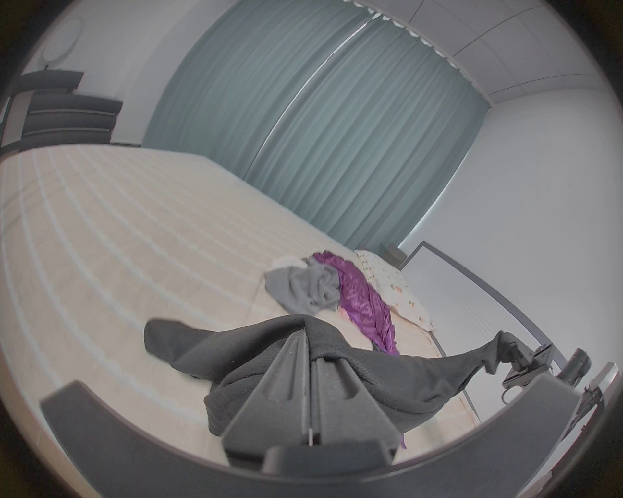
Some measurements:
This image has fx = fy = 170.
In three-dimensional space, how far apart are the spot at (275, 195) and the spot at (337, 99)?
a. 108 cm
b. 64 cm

a

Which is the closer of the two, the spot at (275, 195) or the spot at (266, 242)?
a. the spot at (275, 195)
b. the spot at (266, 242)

b

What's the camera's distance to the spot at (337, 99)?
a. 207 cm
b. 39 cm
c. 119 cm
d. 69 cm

c

